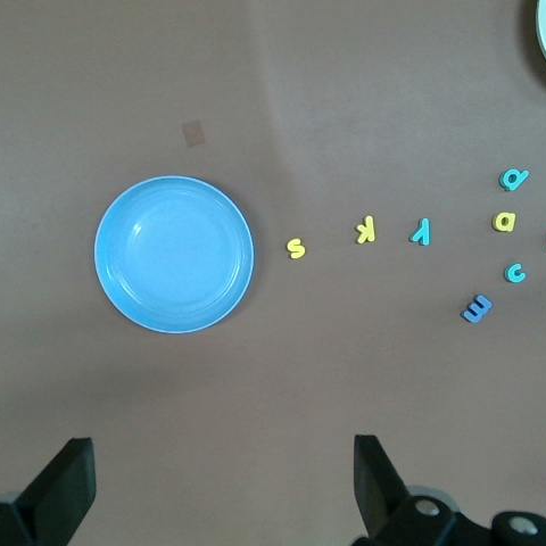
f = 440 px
need width of the blue plate at column 173, row 254

19.9 centimeters

For this image, determine the depth of the blue plate at column 173, row 254.

57.0 centimeters

